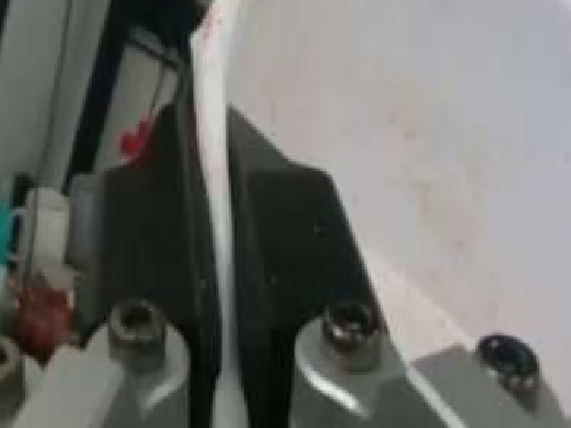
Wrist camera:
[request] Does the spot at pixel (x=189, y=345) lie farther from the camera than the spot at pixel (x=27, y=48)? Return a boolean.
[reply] false
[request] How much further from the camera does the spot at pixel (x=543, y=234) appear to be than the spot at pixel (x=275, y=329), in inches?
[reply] It's 5.5in farther away.
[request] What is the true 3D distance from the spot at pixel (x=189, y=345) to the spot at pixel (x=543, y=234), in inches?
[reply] Approximately 6.6in.
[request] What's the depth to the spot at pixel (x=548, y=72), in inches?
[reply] Around 8.9in.
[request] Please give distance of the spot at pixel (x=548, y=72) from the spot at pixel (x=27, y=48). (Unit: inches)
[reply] Straight line: 34.4in.
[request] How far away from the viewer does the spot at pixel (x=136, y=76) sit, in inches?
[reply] Maybe 65.0in.
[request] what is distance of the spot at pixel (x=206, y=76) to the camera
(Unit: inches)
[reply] Roughly 5.0in.
